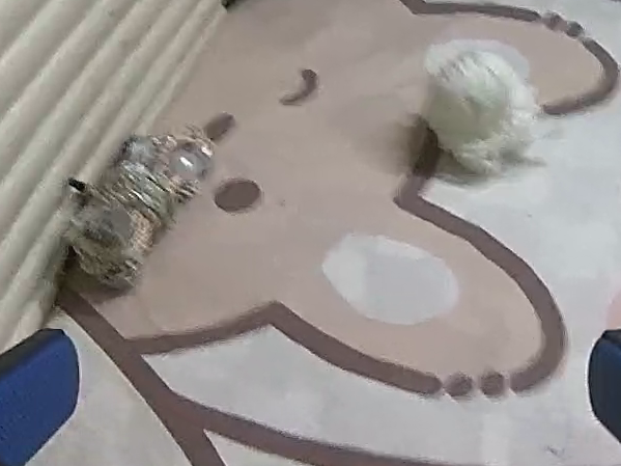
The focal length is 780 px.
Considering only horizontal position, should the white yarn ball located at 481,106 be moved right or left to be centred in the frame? left
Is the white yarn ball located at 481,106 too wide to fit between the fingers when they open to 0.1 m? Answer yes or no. No.
